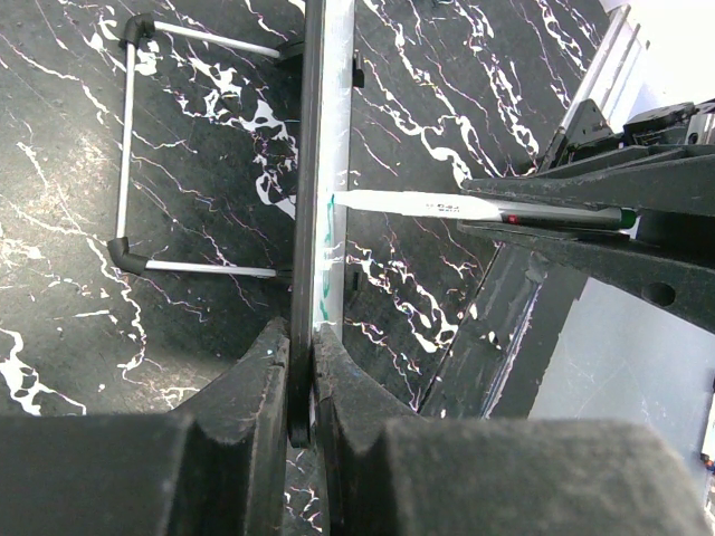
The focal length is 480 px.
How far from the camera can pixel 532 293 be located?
1.633ft

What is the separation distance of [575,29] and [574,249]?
0.53m

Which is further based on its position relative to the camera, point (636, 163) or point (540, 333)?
point (540, 333)

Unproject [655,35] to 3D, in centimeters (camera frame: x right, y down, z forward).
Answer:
(39.9, -31.4, 69.2)

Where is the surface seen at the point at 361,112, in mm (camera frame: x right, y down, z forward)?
(2, -124, 388)

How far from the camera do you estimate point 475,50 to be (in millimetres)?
483

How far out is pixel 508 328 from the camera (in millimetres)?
471

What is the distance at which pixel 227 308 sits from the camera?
11.98 inches

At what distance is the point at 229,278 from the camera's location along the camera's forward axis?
307mm

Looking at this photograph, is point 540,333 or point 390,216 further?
point 540,333

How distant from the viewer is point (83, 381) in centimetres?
24.9

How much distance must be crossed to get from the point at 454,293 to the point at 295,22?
25.4cm

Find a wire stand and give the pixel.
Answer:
(126, 155)

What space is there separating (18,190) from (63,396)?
113 millimetres

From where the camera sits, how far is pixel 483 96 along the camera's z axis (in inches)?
19.01

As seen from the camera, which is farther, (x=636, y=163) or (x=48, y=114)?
(x=48, y=114)

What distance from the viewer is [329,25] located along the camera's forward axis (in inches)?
5.24

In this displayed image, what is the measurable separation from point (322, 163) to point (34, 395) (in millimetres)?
213
